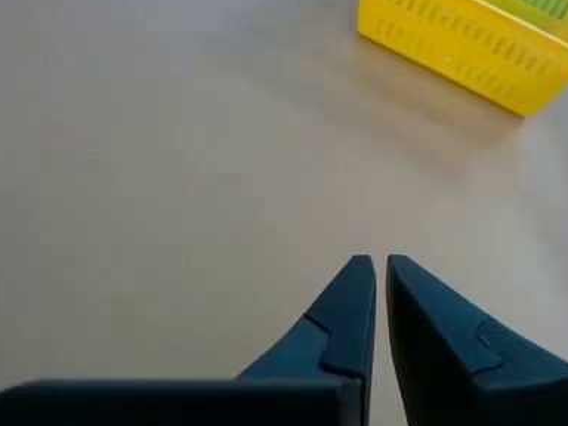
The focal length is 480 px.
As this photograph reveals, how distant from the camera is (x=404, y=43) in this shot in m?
0.291

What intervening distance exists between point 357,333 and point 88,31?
23.8 centimetres

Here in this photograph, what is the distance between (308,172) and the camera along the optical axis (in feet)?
0.721

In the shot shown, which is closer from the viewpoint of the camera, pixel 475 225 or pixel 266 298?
pixel 266 298

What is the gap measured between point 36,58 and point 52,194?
0.082 metres

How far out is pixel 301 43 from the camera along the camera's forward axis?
0.949ft

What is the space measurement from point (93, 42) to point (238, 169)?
0.344 ft

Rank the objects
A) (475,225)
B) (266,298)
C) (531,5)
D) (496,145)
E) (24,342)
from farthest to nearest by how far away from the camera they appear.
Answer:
1. (531,5)
2. (496,145)
3. (475,225)
4. (266,298)
5. (24,342)

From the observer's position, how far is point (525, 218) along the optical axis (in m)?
0.231

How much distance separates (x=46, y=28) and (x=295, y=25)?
13.6 centimetres

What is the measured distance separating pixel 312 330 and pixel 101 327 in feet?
0.352

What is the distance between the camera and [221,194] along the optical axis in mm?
201

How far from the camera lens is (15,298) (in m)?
0.159

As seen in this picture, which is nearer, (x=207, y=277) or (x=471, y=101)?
(x=207, y=277)

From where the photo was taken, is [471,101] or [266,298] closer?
[266,298]

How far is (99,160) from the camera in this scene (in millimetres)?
200

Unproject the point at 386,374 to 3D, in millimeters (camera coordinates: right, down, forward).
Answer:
(36, 56, 164)

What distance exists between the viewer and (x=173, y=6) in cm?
28.5

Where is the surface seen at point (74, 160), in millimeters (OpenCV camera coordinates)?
(-80, -20, 198)

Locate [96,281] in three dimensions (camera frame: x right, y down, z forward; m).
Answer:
(-0.060, 0.022, 0.167)

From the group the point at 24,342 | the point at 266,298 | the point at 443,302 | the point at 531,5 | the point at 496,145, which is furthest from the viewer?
the point at 531,5

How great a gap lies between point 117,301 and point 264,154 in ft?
0.300

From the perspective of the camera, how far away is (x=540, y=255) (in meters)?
0.216
